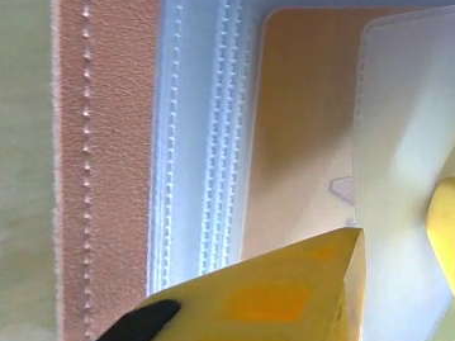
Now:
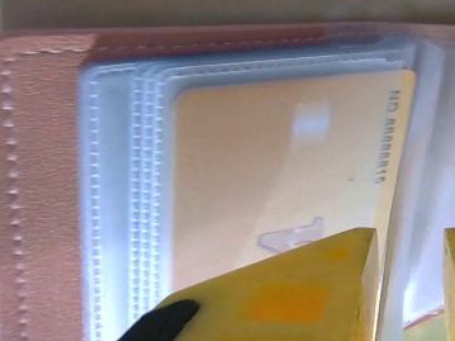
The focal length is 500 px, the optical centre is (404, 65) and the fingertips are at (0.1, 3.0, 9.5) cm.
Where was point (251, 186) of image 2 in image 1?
[327, 124]
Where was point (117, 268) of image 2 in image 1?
[189, 209]
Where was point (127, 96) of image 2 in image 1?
[214, 11]
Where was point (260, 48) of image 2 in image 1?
out of view
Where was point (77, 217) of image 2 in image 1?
[149, 148]
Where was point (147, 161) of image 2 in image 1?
[231, 88]
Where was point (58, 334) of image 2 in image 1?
[121, 278]
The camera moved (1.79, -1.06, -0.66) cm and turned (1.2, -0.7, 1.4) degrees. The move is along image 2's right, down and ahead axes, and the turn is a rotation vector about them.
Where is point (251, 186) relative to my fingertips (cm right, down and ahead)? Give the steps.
Match in image 1: (327, 124)
Lens distortion: small
With the camera's turn undone = (327, 124) rotated by (-1.2, 0.7, -1.4) degrees = (335, 136)
Parallax in x = 335 - 251 = 84 px
Pixels from centre = 335 - 404 = -69 px
Depth = (focal length * move right - pixels from centre * move ahead) / parallax = (500 * 1.79 - (-69) * (-0.66)) / 84 = (895 - 45.54) / 84 = 849.46 / 84 = 10.1 cm
Right of the camera = (x - centre x) * depth / focal length = (251 - 404) * 10.1 / 500 = -3.1 cm
Down from the camera = (y - centre y) * depth / focal length = (186 - 65) * 10.1 / 500 = 2.4 cm
From the fingertips = (right, down, depth) - fingertips = (-3.1, 2.4, 10.1) - (0.1, 3.0, 9.5) = (-3.2, -0.6, 0.6) cm
Is that point where the fingertips would close? maybe
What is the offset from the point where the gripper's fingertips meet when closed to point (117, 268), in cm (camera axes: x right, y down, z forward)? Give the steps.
Match in image 1: (189, 209)
Lens distortion: small
With the camera's turn undone = (189, 209) rotated by (-1.2, 0.7, -1.4) degrees = (199, 225)
Parallax in x = 199 - 117 = 82 px
Pixels from centre = 199 - 404 = -205 px
Depth = (focal length * move right - pixels from centre * move ahead) / parallax = (500 * 1.79 - (-205) * (-0.66)) / 82 = (895 - 135.3) / 82 = 759.7 / 82 = 9.3 cm
Right of the camera = (x - centre x) * depth / focal length = (117 - 404) * 9.3 / 500 = -5.3 cm
Down from the camera = (y - centre y) * depth / focal length = (268 - 65) * 9.3 / 500 = 3.8 cm
From the fingertips = (right, down, depth) - fingertips = (-5.3, 3.8, 9.3) - (0.1, 3.0, 9.5) = (-5.4, 0.8, -0.2) cm
Is that point where the fingertips would close? no
